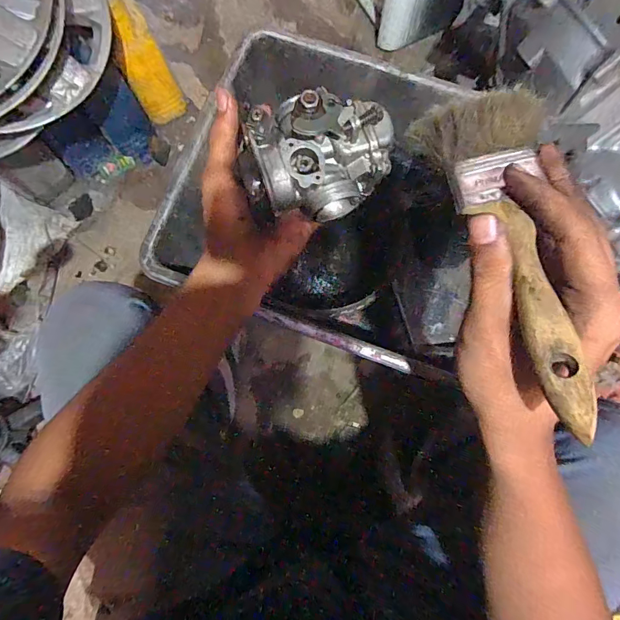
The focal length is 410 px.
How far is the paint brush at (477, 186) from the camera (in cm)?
20.6
